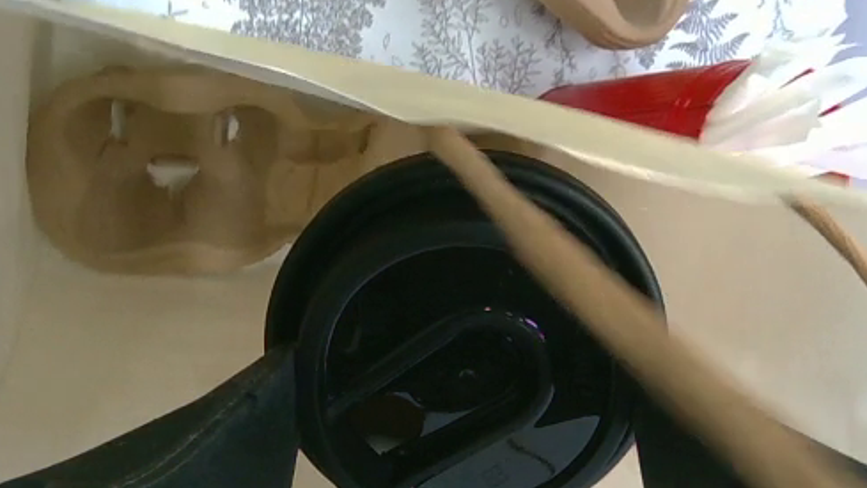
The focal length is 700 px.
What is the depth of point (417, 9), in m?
0.38
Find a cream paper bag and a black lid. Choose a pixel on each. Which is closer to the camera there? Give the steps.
Cream paper bag: pixel (41, 357), depth ≈ 29.5 cm
Black lid: pixel (463, 405), depth ≈ 14.8 cm
Comparison: 14.8 < 29.5
Closer: black lid
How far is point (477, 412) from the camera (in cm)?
14.8
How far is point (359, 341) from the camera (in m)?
0.14
